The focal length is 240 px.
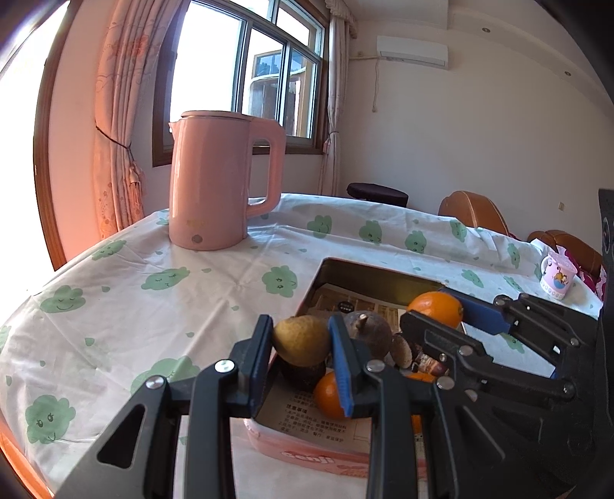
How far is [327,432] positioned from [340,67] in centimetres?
260.5

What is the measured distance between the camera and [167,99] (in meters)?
0.73

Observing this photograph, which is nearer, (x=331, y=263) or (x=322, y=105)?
(x=331, y=263)

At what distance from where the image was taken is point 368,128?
2.17 m

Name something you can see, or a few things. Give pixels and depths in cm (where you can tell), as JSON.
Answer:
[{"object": "yellow-brown pear", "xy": [301, 339], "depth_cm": 10.1}, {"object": "cloud-print tablecloth", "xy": [154, 276], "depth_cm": 26.7}, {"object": "pink mug", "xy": [558, 278]}, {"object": "pink kettle", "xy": [219, 180], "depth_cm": 31.7}, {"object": "metal tin", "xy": [369, 271], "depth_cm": 25.2}]

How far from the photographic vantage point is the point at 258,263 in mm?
324

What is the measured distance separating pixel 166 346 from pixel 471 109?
2.86 meters

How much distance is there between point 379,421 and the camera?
54mm

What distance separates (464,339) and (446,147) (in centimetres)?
259.2

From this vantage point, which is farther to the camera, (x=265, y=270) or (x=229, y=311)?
(x=265, y=270)

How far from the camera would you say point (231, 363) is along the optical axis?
0.08m

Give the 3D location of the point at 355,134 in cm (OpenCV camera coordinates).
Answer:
(60.5, -140.8, 225.3)

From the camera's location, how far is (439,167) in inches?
78.45

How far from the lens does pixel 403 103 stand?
74.20 inches

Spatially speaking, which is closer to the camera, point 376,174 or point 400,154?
point 400,154

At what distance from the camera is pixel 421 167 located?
208.4 cm

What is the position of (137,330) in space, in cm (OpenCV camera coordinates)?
(-16.0, 6.7, 18.4)

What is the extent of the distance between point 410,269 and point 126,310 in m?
0.40
